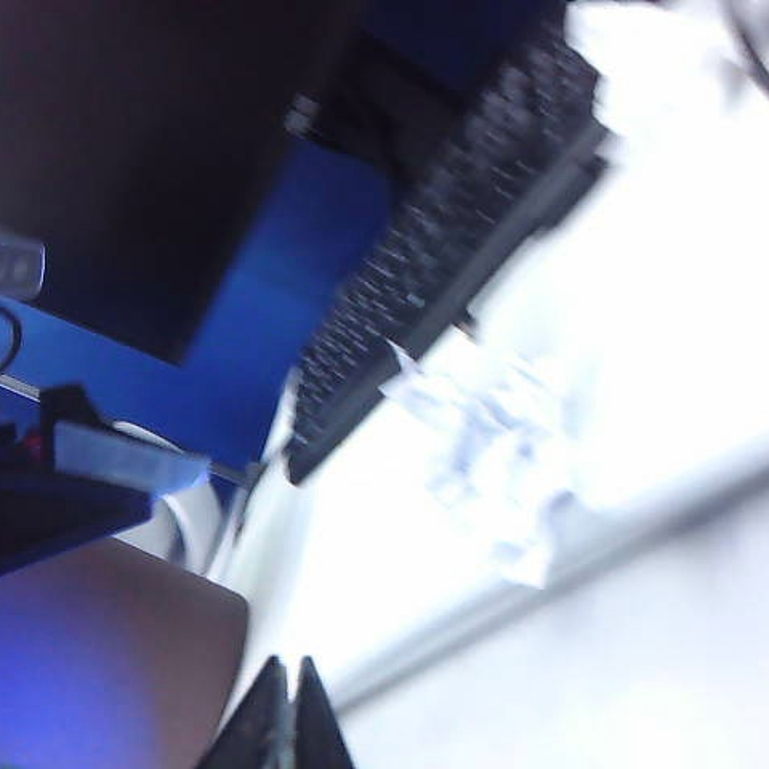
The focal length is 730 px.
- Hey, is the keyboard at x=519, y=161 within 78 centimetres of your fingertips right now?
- yes
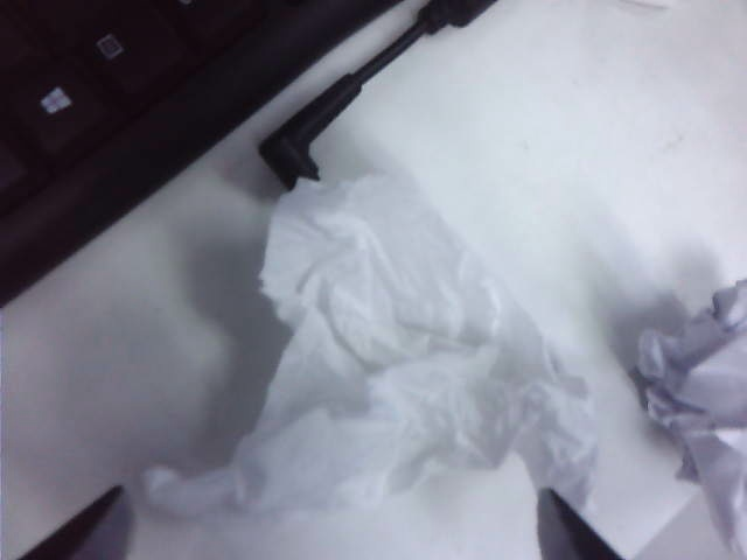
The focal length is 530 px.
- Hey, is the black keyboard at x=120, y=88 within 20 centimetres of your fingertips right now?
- yes
